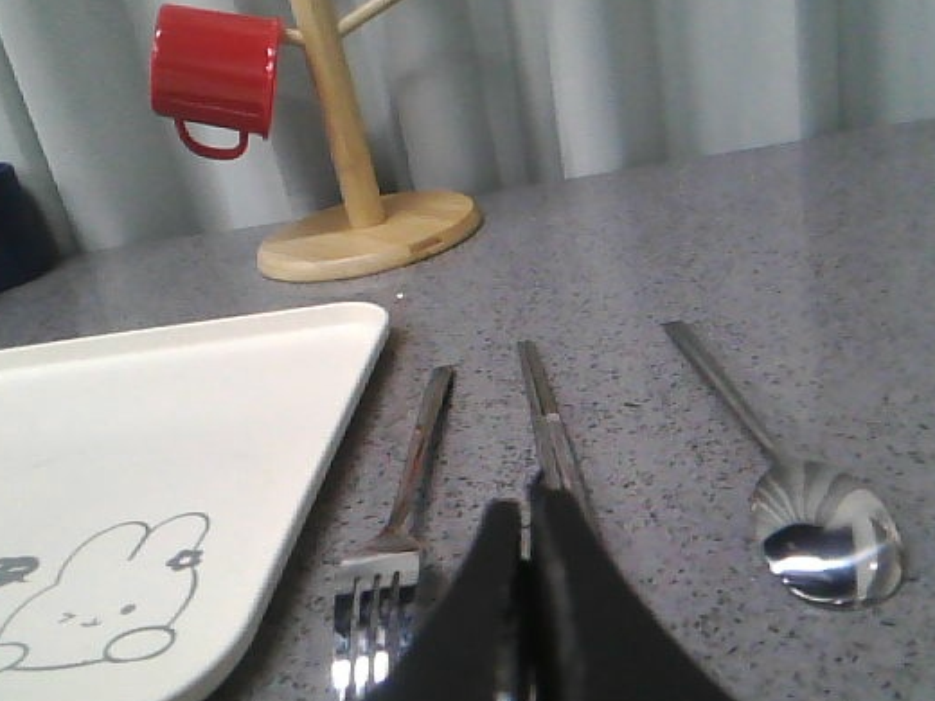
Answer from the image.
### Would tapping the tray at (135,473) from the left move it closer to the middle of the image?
yes

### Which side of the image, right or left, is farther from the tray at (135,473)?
right

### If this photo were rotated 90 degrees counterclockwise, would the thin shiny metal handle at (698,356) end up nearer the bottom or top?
top

